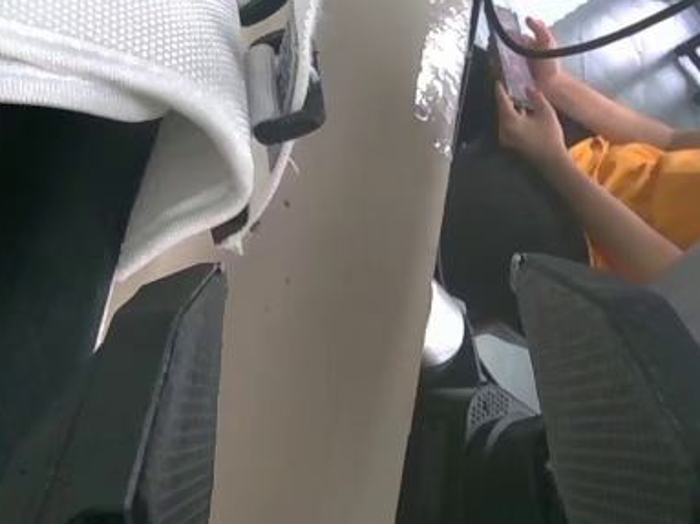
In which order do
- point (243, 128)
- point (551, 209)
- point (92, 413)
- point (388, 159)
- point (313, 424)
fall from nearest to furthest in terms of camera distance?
1. point (92, 413)
2. point (243, 128)
3. point (313, 424)
4. point (388, 159)
5. point (551, 209)

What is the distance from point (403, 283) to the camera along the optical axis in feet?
0.905

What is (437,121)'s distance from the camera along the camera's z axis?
0.339 meters

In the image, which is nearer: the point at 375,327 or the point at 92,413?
the point at 92,413

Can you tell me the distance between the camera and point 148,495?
61mm

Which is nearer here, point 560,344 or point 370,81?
point 560,344

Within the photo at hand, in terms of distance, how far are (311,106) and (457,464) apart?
0.223m

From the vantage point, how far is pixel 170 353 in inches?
2.81

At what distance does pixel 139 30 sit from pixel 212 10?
0.075 ft

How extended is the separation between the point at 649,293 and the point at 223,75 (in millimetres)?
85

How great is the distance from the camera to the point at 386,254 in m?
0.274

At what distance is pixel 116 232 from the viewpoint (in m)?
0.156

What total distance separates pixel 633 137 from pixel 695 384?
103.2 centimetres

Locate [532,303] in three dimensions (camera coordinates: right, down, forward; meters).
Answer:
(0.025, 0.006, 0.101)

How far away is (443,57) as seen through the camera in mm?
367

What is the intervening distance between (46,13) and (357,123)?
7.47 inches

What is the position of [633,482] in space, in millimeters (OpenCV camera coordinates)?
(27, 21, 71)

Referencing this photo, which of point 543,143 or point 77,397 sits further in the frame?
point 543,143

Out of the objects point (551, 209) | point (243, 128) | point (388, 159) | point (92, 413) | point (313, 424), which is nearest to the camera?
point (92, 413)

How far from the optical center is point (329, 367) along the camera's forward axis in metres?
0.229

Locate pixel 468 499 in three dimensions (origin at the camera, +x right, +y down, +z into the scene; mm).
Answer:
(51, 102, 311)

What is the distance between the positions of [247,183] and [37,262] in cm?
4.6

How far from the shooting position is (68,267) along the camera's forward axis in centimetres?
14.5
